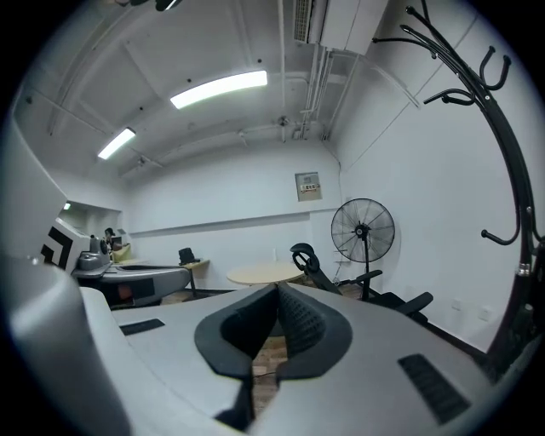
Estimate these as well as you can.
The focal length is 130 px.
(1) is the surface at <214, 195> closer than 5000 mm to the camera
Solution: Yes
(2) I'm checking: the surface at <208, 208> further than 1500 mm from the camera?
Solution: Yes
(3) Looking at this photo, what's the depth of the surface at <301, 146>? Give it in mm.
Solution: The z-distance from the camera to the surface at <301, 146> is 2716 mm.
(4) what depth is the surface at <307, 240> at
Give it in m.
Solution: The camera is separated from the surface at <307, 240> by 2.55 m.
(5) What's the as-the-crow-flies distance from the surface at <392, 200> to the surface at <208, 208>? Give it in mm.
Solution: The distance from the surface at <392, 200> to the surface at <208, 208> is 3261 mm.
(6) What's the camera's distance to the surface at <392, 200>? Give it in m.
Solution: Relative to the camera, the surface at <392, 200> sits at a depth of 1.29 m.
